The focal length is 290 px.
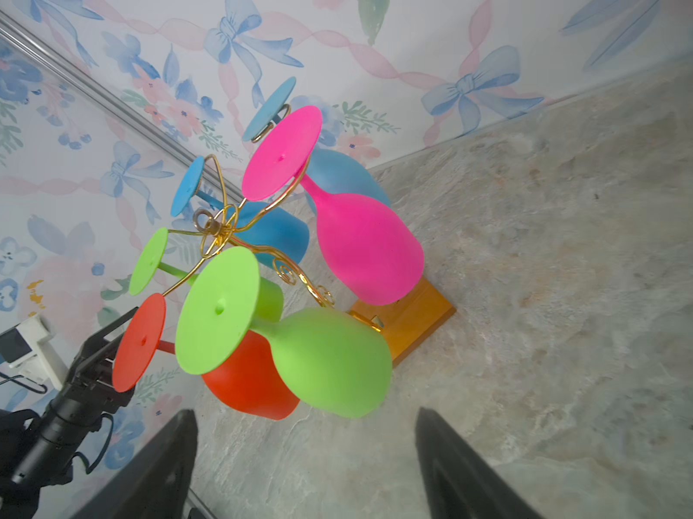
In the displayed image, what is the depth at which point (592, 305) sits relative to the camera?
14.17 inches

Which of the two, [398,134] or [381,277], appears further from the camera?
[398,134]

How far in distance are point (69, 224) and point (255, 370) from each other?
0.641 m

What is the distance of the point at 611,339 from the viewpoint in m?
0.340

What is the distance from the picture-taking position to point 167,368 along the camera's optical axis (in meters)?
0.724

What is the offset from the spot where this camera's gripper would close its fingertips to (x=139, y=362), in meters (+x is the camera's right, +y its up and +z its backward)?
(-0.145, -0.024, -0.111)

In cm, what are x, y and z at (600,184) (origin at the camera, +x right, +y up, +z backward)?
(30.6, 8.6, -40.7)

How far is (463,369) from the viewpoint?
1.318 feet

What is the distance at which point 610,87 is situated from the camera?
0.452 meters

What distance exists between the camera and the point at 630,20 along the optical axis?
0.411m

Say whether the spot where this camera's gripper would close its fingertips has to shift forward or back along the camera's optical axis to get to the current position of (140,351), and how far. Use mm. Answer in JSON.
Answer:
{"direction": "forward", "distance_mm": 117}

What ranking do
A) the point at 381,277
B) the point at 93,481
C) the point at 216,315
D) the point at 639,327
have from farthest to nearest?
1. the point at 93,481
2. the point at 639,327
3. the point at 381,277
4. the point at 216,315

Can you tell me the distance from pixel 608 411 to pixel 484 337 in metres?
0.121

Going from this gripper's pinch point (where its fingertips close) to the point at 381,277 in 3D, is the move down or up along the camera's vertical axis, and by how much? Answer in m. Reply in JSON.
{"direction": "up", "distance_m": 0.034}

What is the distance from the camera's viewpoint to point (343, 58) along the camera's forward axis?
499 mm

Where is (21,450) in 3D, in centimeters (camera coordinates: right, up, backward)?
(-37.4, -20.8, -28.3)

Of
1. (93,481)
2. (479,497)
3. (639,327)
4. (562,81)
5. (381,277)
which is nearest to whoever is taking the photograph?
(479,497)

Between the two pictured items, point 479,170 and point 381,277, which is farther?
point 479,170

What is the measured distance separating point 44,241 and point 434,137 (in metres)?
0.838

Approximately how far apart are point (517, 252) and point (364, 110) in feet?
1.185

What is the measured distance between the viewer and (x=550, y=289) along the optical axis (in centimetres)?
38.8

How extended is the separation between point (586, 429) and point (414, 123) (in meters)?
0.492

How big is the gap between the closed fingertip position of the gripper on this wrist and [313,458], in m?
0.452

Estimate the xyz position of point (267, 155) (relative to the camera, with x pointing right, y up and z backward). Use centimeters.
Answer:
(-6.1, 7.3, -21.2)

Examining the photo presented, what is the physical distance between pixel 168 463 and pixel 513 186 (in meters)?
0.516

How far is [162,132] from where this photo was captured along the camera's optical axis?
73.3cm

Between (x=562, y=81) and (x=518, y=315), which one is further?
(x=562, y=81)
